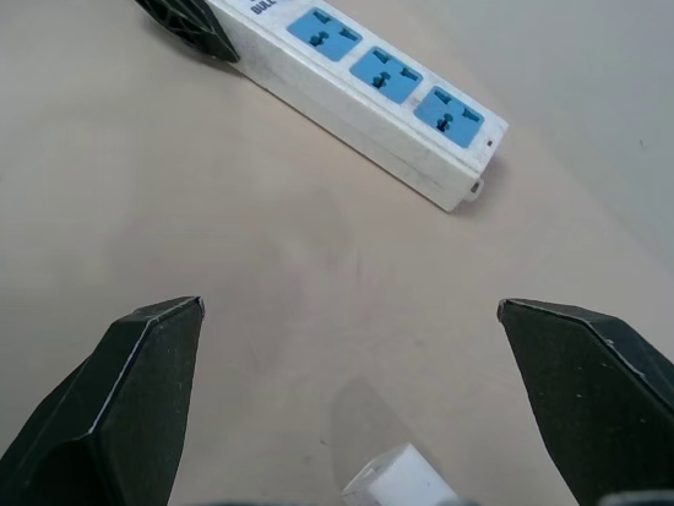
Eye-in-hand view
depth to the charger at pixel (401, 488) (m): 0.161
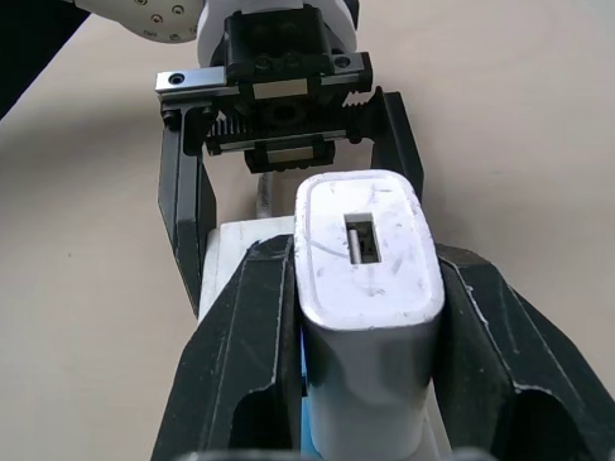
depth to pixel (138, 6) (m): 0.231
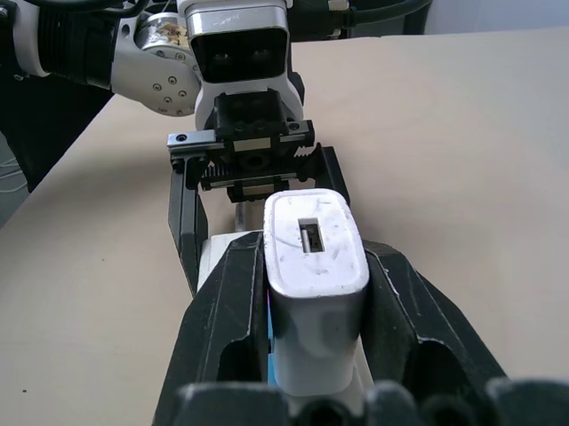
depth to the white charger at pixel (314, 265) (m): 0.077
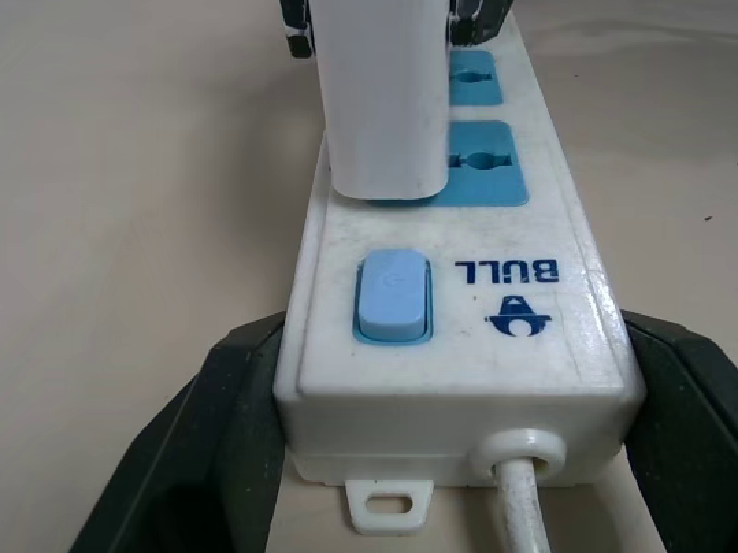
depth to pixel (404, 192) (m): 0.103
